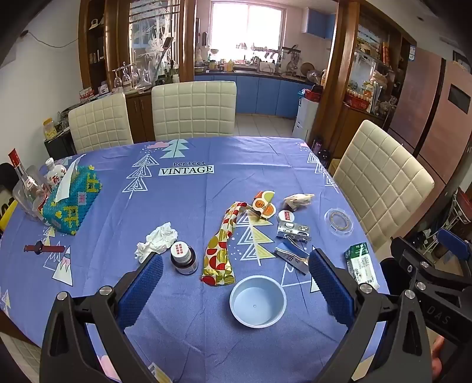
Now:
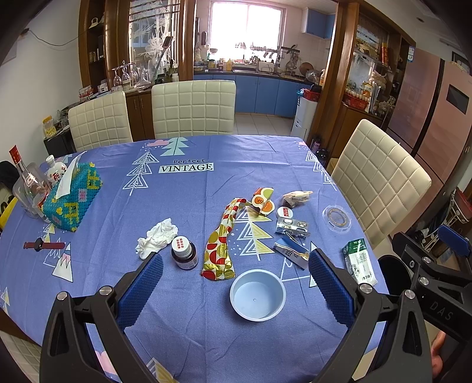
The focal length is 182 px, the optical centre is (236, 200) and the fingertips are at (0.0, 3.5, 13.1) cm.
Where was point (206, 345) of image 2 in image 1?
[206, 350]
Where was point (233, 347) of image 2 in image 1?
[233, 353]
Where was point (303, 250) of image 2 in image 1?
[304, 255]
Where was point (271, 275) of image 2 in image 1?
[271, 281]
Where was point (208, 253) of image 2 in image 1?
[208, 259]
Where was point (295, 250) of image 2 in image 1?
[296, 255]
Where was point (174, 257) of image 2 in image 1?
[174, 263]
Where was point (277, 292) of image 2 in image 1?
[278, 298]
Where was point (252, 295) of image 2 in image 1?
[252, 301]
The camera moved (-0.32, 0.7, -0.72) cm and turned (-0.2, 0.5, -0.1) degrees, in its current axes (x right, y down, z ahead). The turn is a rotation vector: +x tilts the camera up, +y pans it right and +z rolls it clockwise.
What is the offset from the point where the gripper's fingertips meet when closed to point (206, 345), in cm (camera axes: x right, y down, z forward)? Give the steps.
Match in image 1: (206, 350)
Lens distortion: too large to triangulate
Depth ≈ 22.6 cm
Right of the camera ≈ -4.8 cm
Down from the camera ≈ 23.9 cm
Offset = (right, down, depth) - fingertips = (-4.8, 23.9, 22.6) - (0.0, 3.5, 13.1) = (-4.8, 20.4, 9.5) cm
Would the fingertips close on that exact spot? no
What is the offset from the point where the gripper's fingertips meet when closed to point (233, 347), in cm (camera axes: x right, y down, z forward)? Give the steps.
Match in image 1: (233, 353)
Lens distortion: too large to triangulate
Depth ≈ 22.6 cm
Right of the camera ≈ -0.4 cm
Down from the camera ≈ 24.3 cm
Offset = (right, down, depth) - fingertips = (-0.4, 24.3, 22.6) - (0.0, 3.5, 13.1) = (-0.4, 20.8, 9.5) cm
Would the fingertips close on that exact spot? no
